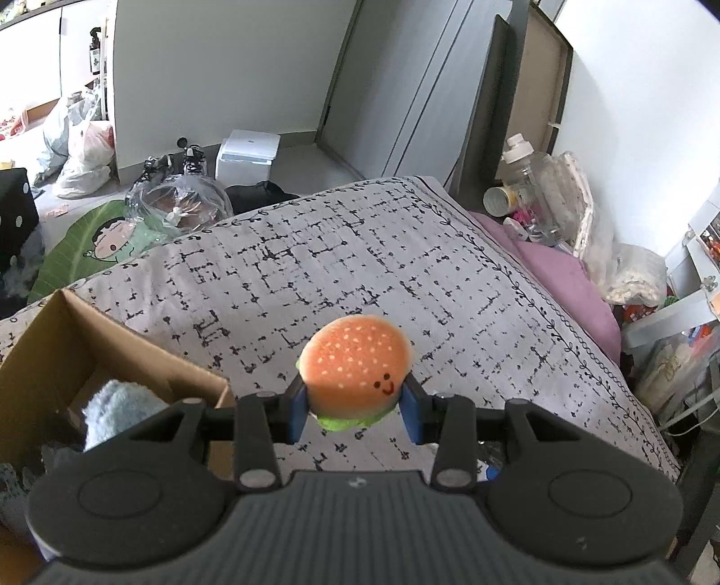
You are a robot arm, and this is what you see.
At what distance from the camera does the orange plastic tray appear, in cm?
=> not in this picture
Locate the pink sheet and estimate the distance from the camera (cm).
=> (563,270), 48.9 cm
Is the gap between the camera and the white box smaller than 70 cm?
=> no
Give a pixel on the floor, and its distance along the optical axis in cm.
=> (297,167), 129.1 cm
